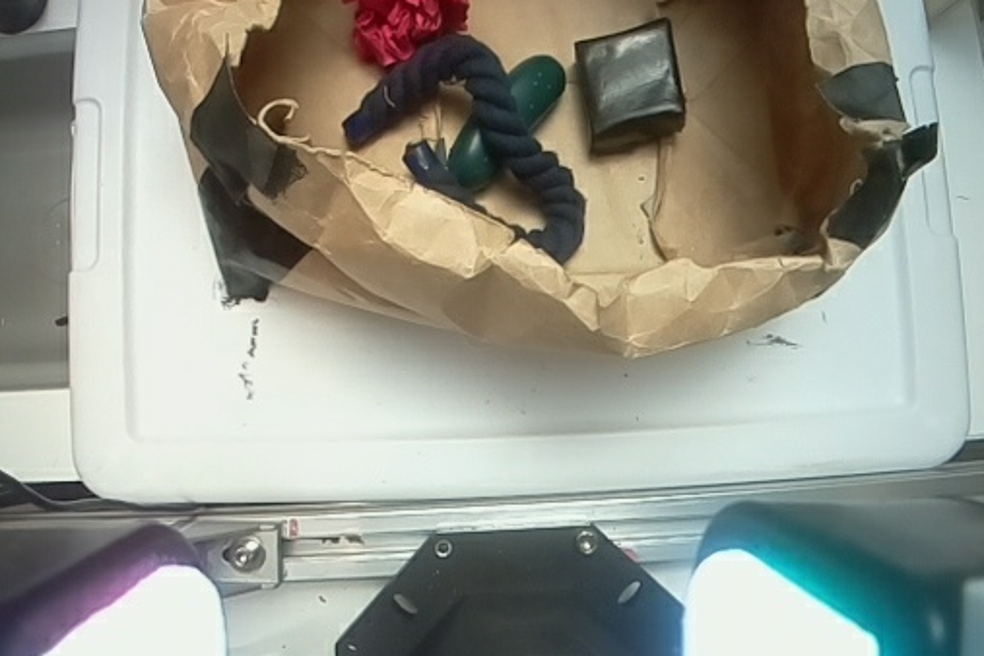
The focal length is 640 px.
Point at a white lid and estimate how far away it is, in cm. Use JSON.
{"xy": [523, 404], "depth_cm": 28.6}
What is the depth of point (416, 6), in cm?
26.9
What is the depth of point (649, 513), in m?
0.28
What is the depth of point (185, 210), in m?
0.30
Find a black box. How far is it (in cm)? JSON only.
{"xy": [629, 80], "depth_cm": 27.3}
